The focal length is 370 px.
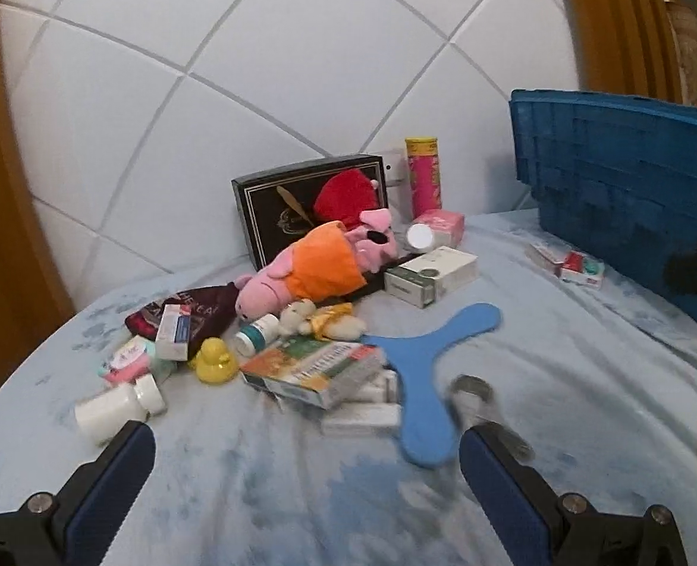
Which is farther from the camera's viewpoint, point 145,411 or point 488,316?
point 488,316

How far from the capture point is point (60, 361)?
0.475 m

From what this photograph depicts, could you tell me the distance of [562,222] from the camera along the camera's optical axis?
65.0cm

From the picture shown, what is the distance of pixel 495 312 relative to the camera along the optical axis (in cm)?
45.2

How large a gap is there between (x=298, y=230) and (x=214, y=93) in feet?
1.174

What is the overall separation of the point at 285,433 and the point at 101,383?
30.0 centimetres

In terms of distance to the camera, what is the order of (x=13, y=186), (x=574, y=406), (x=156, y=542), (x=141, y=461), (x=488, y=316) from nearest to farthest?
(x=141, y=461) < (x=156, y=542) < (x=574, y=406) < (x=488, y=316) < (x=13, y=186)

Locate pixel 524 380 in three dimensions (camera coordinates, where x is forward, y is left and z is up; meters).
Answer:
(0.345, -0.188, -0.097)

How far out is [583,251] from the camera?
617 millimetres

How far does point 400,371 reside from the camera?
1.205ft

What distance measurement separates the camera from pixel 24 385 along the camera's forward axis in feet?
1.372

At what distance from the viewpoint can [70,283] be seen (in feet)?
2.386

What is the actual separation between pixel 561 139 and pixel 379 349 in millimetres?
523

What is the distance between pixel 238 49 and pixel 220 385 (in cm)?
66.6

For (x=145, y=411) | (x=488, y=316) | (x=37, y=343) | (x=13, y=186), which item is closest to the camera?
(x=145, y=411)

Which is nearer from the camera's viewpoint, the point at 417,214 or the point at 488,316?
the point at 488,316

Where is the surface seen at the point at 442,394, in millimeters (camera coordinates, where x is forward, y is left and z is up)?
(344, -95, -108)

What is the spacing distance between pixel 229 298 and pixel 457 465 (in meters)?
0.381

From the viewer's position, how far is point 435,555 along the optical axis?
7.76 inches

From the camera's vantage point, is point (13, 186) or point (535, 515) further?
point (13, 186)

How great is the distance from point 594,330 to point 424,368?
0.250 meters

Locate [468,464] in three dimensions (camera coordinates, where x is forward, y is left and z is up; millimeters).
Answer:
(100, -39, -55)

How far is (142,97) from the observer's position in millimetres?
619
